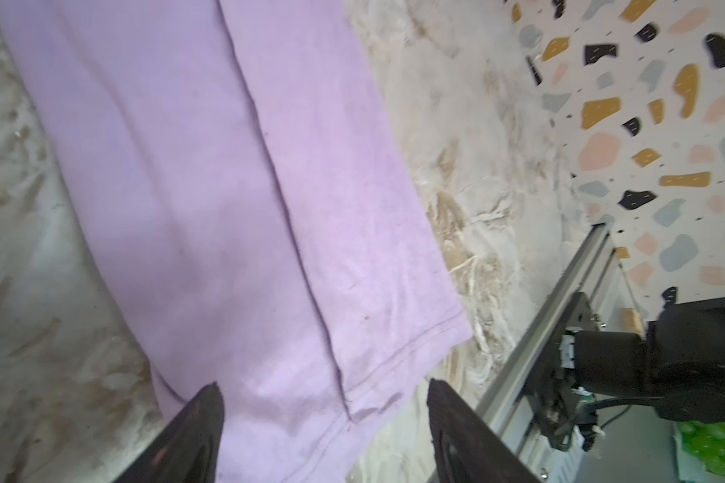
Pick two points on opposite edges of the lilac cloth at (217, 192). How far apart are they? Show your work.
True span ~ 22.4 cm
Opposite edges: (89, 246), (387, 123)
Apparent span = sqrt((387 - 89)**2 + (246 - 123)**2) = 322 px
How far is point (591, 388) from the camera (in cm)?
31.4
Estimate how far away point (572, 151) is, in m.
0.535
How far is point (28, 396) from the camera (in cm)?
11.6
